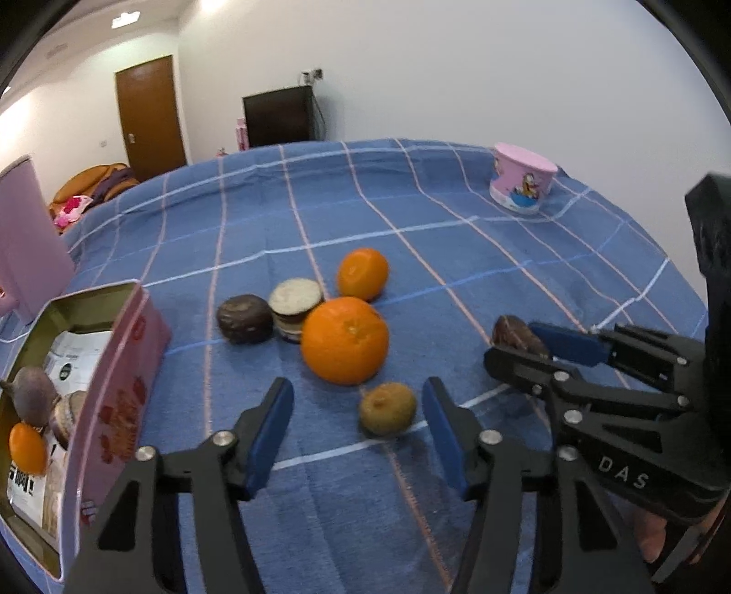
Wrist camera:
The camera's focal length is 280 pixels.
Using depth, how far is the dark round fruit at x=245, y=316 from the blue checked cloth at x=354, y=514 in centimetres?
12.3 cm
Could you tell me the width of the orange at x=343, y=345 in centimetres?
4.4 cm
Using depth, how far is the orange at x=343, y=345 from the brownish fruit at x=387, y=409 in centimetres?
3.6 cm
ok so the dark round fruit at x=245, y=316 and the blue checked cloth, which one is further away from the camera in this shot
the dark round fruit
